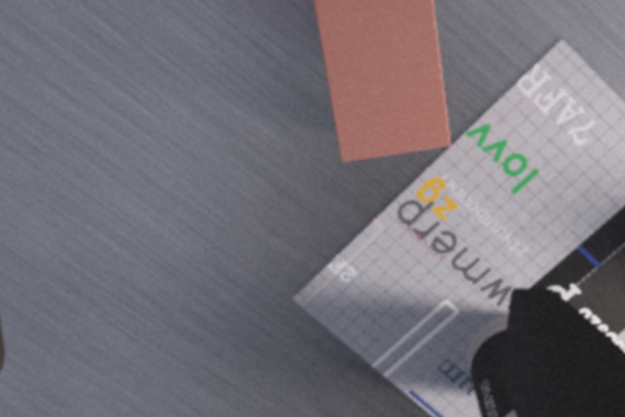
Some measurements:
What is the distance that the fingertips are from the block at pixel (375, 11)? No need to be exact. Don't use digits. twenty-seven centimetres
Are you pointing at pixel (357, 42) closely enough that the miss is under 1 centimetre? no
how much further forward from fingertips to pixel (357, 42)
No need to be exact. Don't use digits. twenty-six centimetres
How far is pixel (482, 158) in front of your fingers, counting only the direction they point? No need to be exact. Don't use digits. thirty-one centimetres
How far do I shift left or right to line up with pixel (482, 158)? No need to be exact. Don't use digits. right ten centimetres
